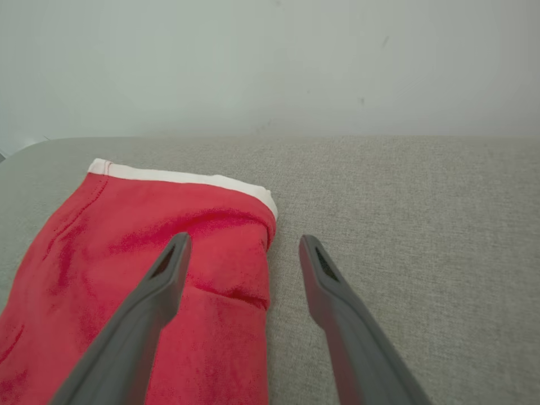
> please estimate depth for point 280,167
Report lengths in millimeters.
approximately 229 millimeters
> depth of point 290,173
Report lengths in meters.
approximately 0.220 meters
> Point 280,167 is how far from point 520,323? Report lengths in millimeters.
approximately 168 millimeters
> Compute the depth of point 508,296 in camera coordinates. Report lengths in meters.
approximately 0.124 meters
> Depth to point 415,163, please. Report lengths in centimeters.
approximately 19.0 centimeters
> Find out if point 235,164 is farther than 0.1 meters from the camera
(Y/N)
Y
